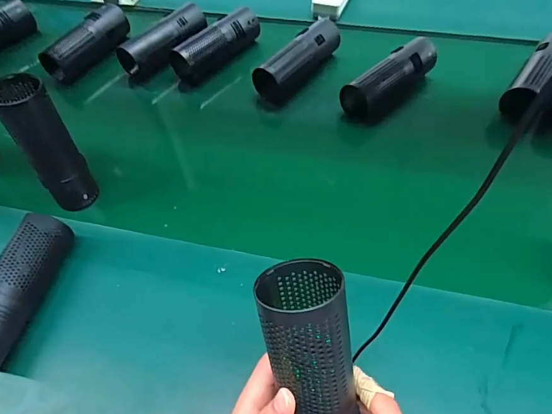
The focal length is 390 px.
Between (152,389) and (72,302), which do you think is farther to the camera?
(72,302)

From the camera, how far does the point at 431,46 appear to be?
630 mm

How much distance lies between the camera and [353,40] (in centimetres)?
75.8

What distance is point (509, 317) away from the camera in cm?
39.2

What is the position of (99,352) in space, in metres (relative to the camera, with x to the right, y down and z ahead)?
(-0.183, 0.152, 0.399)

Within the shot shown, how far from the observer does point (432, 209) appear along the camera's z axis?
678 millimetres

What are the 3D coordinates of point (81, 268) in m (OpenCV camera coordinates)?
(-0.223, 0.072, 0.449)

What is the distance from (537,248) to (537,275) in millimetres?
44

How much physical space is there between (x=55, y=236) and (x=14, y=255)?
4.5 centimetres

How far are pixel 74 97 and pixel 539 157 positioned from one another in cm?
79.3

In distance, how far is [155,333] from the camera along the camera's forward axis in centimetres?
41.2

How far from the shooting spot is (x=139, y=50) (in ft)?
2.25

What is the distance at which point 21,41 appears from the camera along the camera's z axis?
807 mm

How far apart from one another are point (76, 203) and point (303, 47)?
0.41 metres

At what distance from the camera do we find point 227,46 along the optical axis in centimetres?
69.4

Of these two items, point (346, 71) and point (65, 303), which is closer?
point (65, 303)

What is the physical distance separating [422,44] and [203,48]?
1.127ft

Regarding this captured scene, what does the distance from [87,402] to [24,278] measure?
0.486ft

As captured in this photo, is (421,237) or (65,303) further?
(421,237)

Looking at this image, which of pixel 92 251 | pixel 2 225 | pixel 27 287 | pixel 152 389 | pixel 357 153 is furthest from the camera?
pixel 357 153

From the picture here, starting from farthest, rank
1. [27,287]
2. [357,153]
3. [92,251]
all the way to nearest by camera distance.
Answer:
[357,153] → [92,251] → [27,287]

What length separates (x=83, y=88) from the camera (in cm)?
75.3

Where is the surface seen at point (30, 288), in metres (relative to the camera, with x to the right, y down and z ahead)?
(-0.261, 0.088, 0.416)
